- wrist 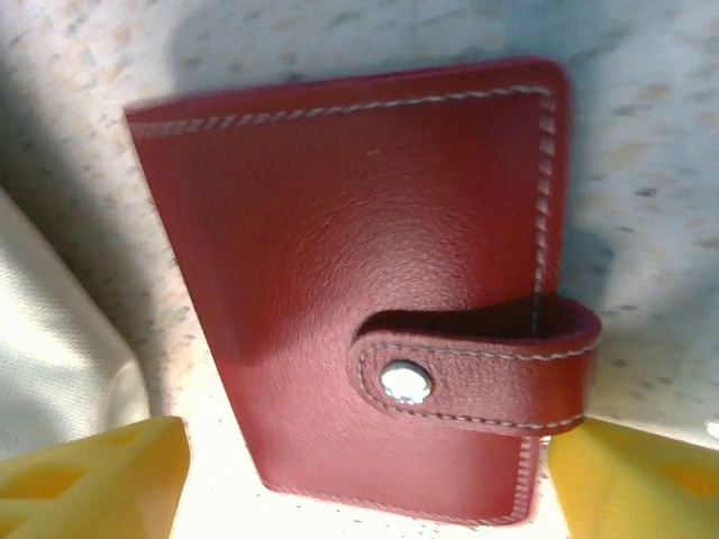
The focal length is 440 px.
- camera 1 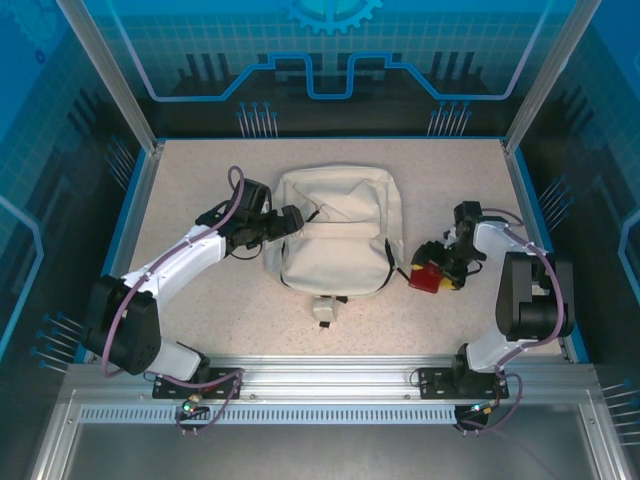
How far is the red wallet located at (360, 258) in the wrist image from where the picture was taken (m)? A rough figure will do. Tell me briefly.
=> I'd say 0.07 m.
